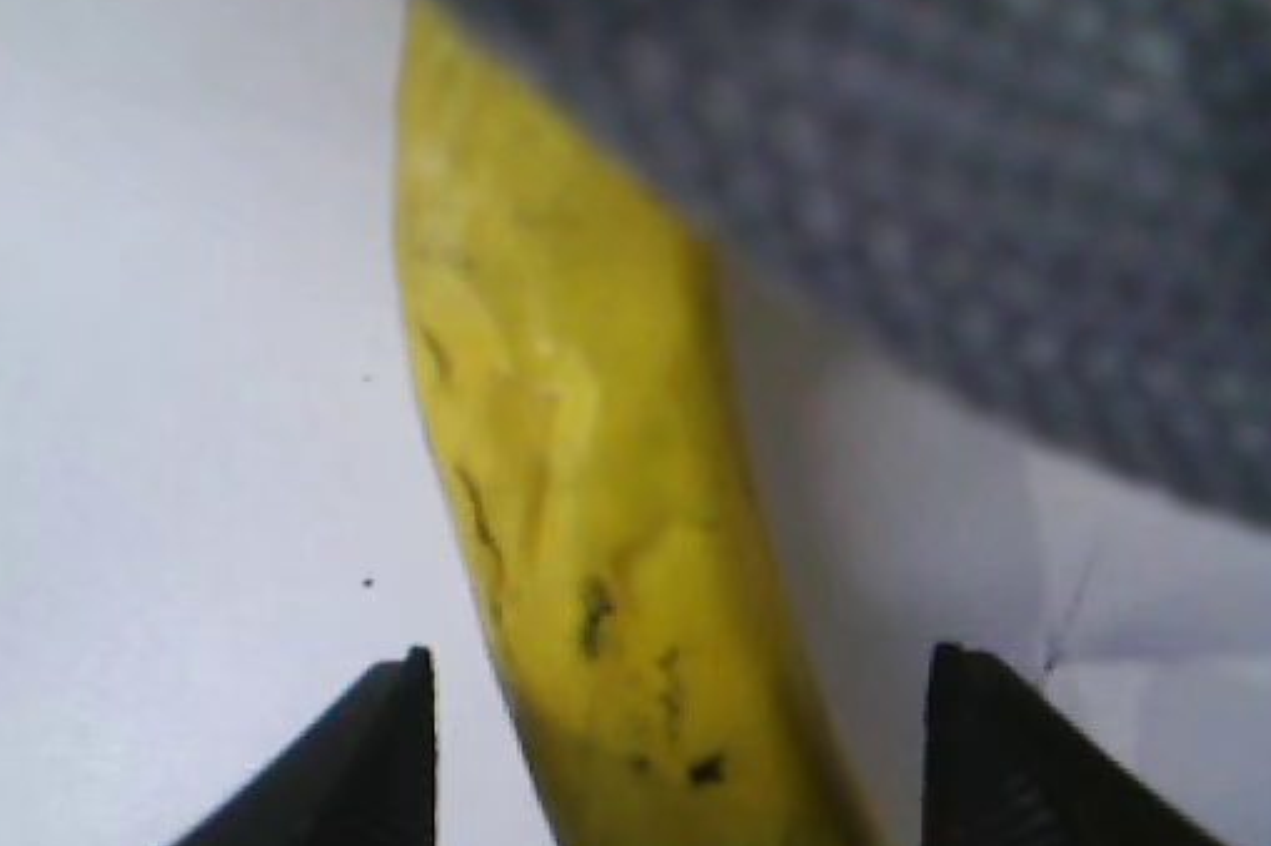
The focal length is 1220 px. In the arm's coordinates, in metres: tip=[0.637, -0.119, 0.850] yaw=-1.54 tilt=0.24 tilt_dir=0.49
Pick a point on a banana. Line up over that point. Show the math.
Banana: at (630, 675)
Spot straight below the gripper: (673, 733)
Error right in the picture ≈ -0.003 m
Error up in the picture ≈ 0.009 m
Picture right, in the arm's axes = (cos(yaw), sin(yaw)) = (cos(-1.54), sin(-1.54)) = (0.031, -1.000)
Picture up, in the arm's axes = (-sin(yaw), cos(yaw)) = (1.000, 0.031)
Move = error right × picture right + error up × picture up = -0.003 × (0.031, -1.000) + 0.009 × (1.000, 0.031) = (0.009, 0.003) m
New position = tip + move = (0.637, -0.119) + (0.009, 0.003) = (0.646, -0.116) m
Distance to move = √(0.009² + 0.003²) = 0.009 m
Lined up already (within 0.02 m)? 0.009 < 0.02, so yes
